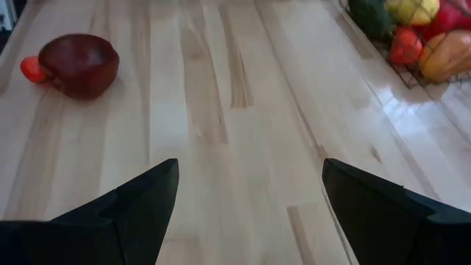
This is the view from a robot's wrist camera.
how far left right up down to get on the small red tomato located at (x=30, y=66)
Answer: left 24.1 cm and up 3.0 cm
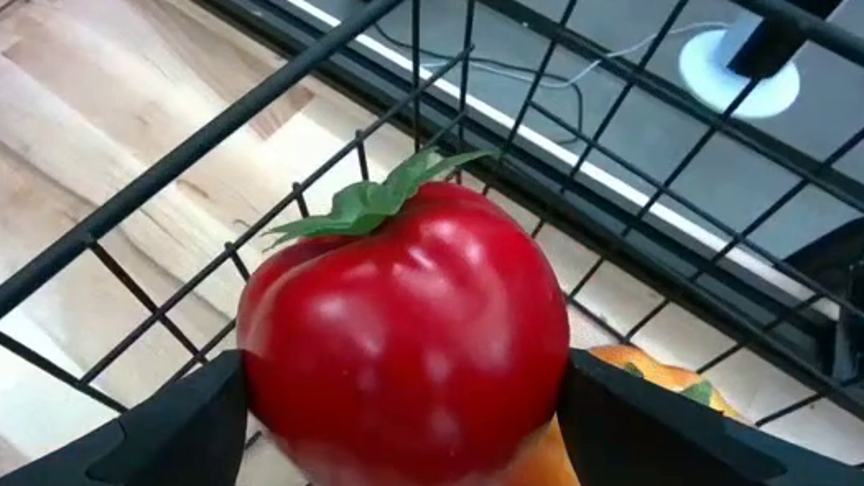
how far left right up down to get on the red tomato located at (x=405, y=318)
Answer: left 0.4 cm and up 2.1 cm
